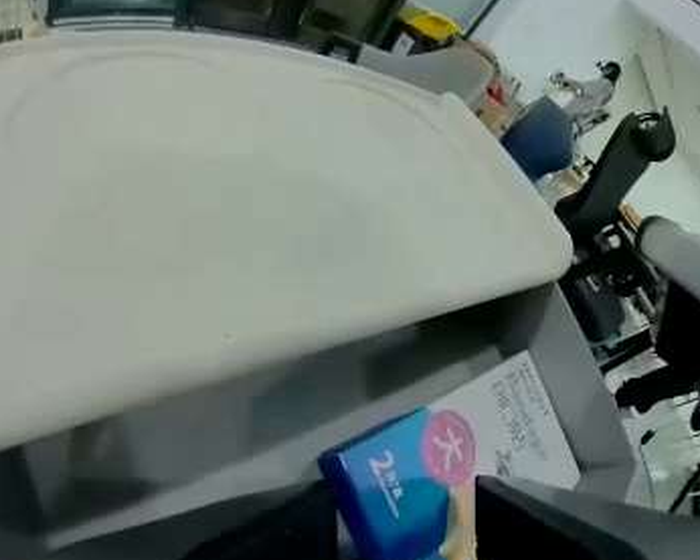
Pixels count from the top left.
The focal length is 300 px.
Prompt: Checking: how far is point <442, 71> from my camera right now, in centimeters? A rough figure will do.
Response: The camera is 78 centimeters from point <442, 71>.

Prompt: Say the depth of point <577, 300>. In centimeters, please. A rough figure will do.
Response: The camera is 98 centimeters from point <577, 300>.

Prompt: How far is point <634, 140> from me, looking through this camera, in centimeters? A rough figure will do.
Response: Roughly 81 centimeters from the viewpoint.

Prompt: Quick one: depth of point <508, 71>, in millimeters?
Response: Roughly 2631 millimeters from the viewpoint.

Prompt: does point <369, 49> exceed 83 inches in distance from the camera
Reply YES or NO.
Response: NO

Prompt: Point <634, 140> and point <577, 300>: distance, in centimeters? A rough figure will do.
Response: 66 centimeters

